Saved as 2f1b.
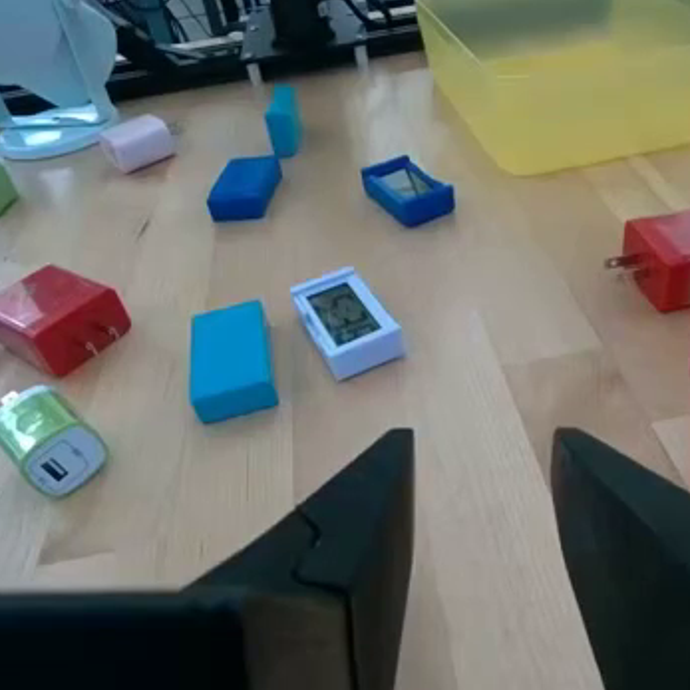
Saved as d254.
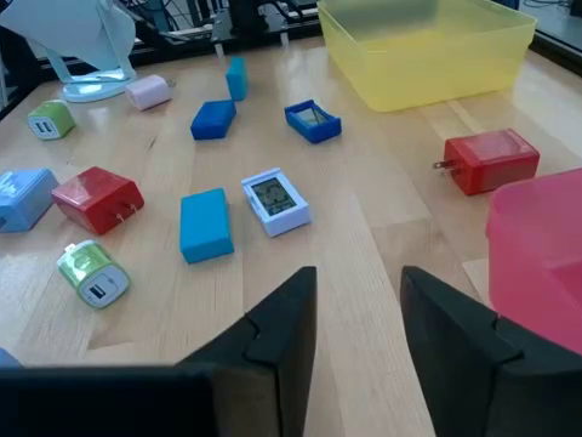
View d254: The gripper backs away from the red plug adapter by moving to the left.
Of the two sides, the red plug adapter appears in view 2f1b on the left.
